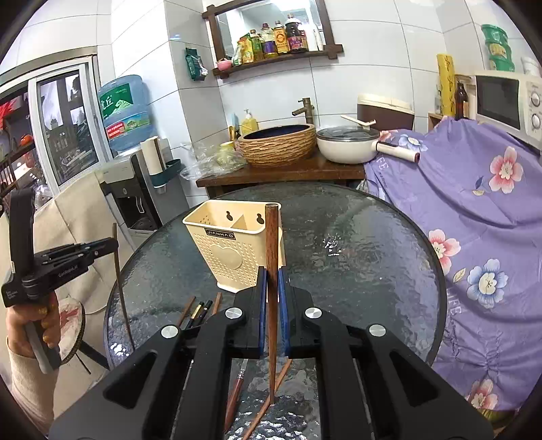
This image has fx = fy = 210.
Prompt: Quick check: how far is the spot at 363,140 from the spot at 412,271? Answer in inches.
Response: 22.4 inches or so.

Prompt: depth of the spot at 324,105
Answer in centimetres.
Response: Estimated at 105.2 centimetres.

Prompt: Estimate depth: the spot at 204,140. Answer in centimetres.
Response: It's roughly 107.0 centimetres from the lens.

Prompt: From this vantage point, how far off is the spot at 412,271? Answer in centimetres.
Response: It's about 31.9 centimetres away.

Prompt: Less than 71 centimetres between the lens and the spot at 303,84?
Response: No

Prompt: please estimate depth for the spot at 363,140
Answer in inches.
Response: The spot at 363,140 sits about 28.0 inches away.

